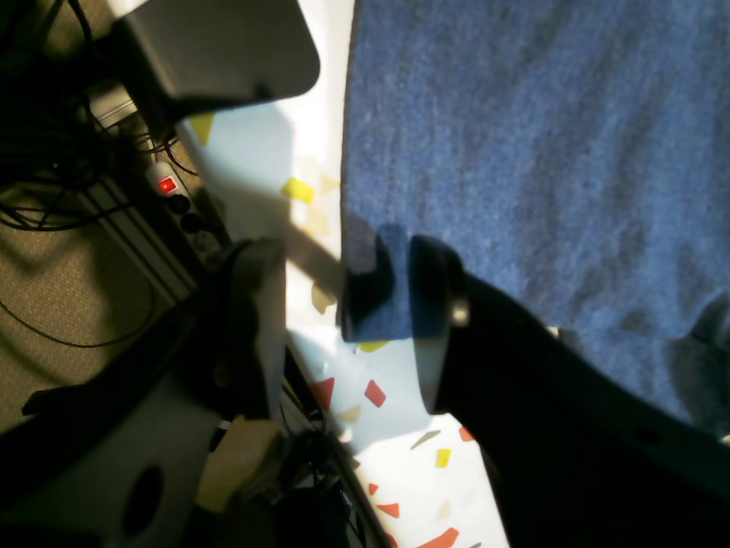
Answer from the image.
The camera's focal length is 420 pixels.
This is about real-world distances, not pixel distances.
point (284, 186) distance from point (509, 85): 72 mm.
point (467, 164) distance from point (553, 245): 46 mm.
point (560, 115) distance from point (607, 36): 25 mm.
camera-to-point (467, 164) distance: 130 mm.
depth at point (598, 393): 62 mm.
point (560, 115) distance from viewpoint: 132 mm.
depth reading for point (553, 245): 149 mm.
viewer distance to point (509, 85): 124 mm.
